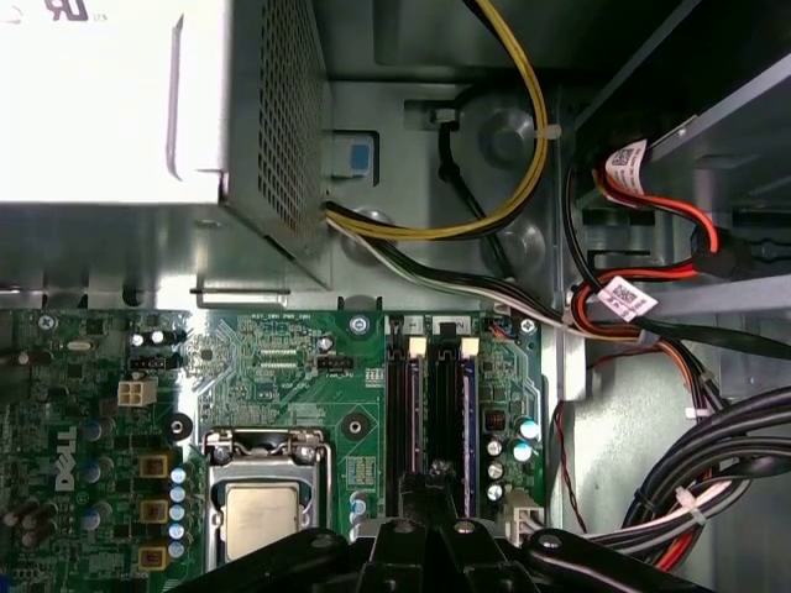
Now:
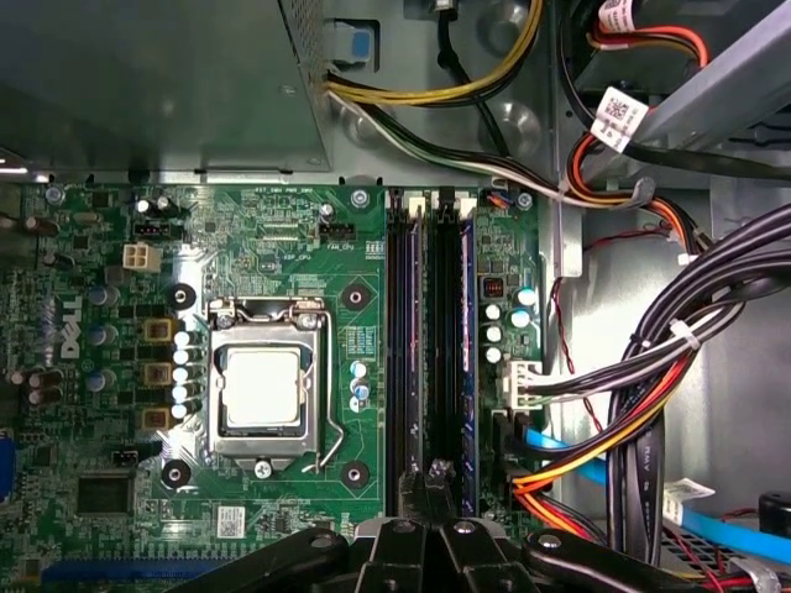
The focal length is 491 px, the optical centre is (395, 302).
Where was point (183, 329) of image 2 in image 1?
[180, 462]
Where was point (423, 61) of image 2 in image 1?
[424, 173]
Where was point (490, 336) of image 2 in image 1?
[491, 474]
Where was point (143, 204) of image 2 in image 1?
[138, 338]
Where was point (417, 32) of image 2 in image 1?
[417, 143]
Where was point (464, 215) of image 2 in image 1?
[465, 355]
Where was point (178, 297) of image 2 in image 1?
[175, 427]
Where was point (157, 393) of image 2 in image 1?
[153, 528]
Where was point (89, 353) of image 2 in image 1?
[84, 486]
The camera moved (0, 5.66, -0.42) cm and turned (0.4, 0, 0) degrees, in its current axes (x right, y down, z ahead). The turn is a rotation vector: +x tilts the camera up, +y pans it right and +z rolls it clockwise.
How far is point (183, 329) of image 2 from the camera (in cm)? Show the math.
In image 1: (180, 462)
Lens distortion: small
With the camera's turn undone = (180, 462) rotated by (-0.4, 0, 0) degrees = (180, 466)
Disparity in y = 466 - 329 = 137 px
Pixels from centre = 466 - 302 = 164 px
Depth = (focal length * move down - pixels from centre * move ahead) / disparity = (491 * 5.66 - 164 * (-0.42)) / 137 = (2779.06 - (-68.88)) / 137 = 2847.94 / 137 = 20.8 cm
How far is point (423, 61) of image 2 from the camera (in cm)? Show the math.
In image 1: (424, 173)
Lens distortion: small
With the camera's turn undone = (424, 173) rotated by (-0.4, 0, 0) degrees = (424, 177)
Disparity in y = 177 - 61 = 116 px
Pixels from centre = 177 - 302 = -125 px
Depth = (focal length * move down - pixels from centre * move ahead) / disparity = (491 * 5.66 - (-125) * (-0.42)) / 116 = (2779.06 - 52.5) / 116 = 2726.56 / 116 = 23.5 cm
